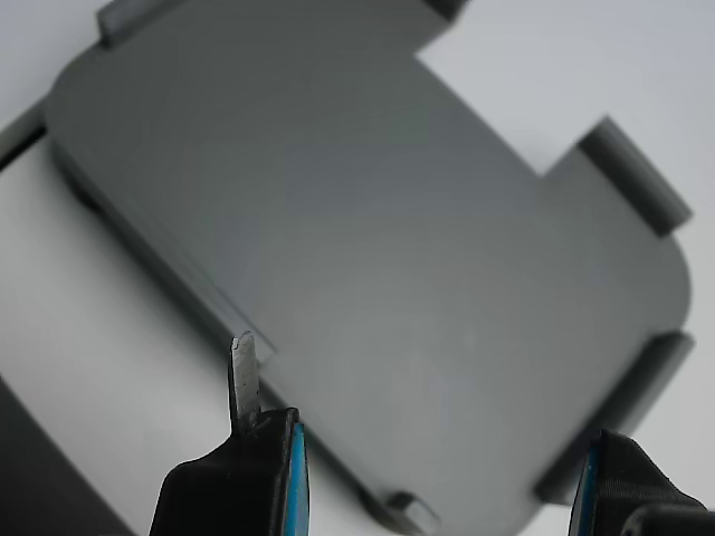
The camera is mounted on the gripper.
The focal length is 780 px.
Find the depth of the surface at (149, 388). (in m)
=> 0.295 m
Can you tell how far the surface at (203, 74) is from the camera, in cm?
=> 28.5 cm
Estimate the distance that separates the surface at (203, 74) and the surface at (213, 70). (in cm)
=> 0.4 cm
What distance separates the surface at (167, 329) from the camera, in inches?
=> 11.9 in
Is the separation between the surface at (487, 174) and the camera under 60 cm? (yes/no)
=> yes
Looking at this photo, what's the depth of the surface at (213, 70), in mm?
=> 286 mm
